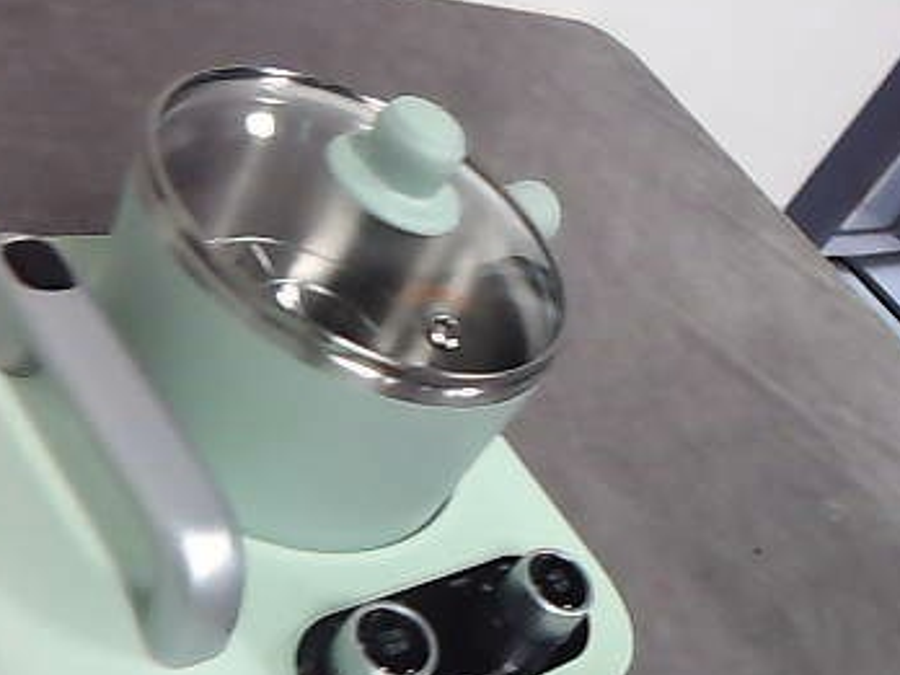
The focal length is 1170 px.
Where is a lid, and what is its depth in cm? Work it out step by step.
Pixel: (324, 205)
Endpoints: (149, 134), (561, 316)
Apparent size = √((561 − 149)² + (316 − 134)²) = 450 px
True size ≈ 15.4 cm
Distance from the camera = focal length × true size / apparent size = 1170 × 15.4 / 450 = 40.0 cm
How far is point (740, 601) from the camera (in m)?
0.627
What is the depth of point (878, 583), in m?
0.710
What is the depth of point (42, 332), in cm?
32.7
